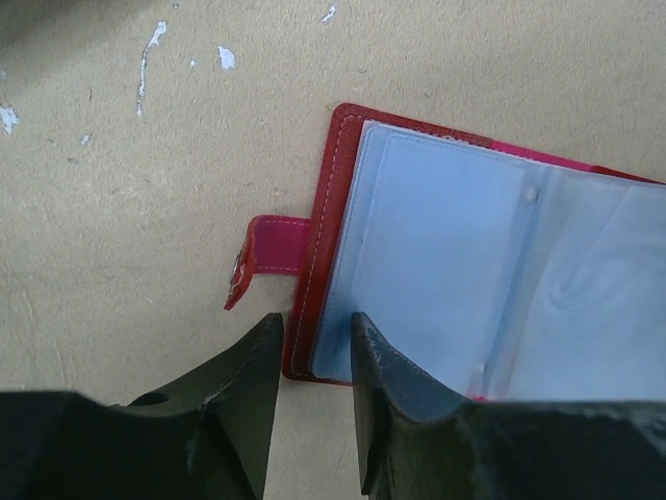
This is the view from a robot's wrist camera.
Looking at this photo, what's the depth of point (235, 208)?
Around 14.2 centimeters.
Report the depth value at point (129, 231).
Around 13.9 centimeters.
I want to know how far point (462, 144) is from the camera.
Around 14.3 centimeters.
